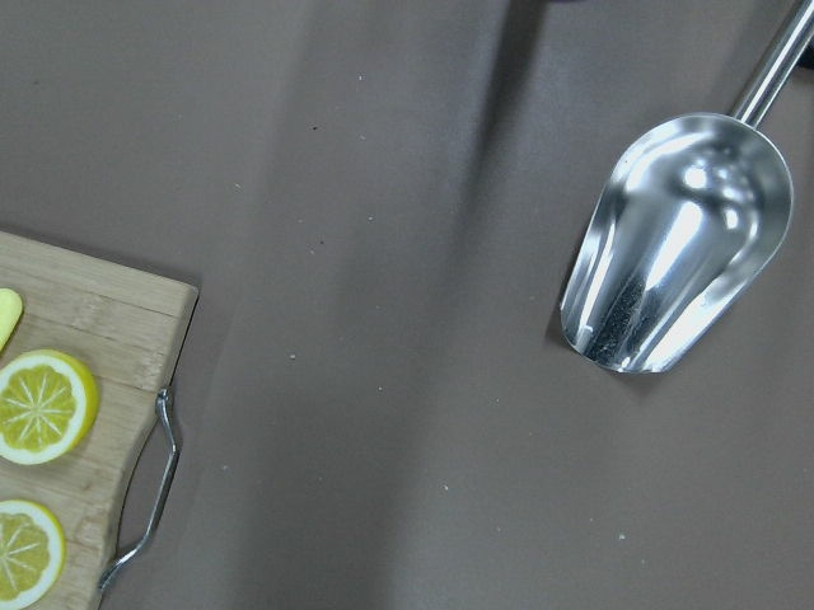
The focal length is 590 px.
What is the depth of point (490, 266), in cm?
35.7
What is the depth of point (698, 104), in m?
0.368
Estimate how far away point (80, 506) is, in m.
0.326
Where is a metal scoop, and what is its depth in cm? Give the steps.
Position in the image: (676, 248)
Edges: (647, 132), (776, 251)
Span in pixels = sqrt((776 - 647)^2 + (251 - 132)^2) = 176 px
True span ≈ 9.4 cm
Depth = focal length * true span / span in pixels = 590 * 9.4 / 176 = 31.5 cm
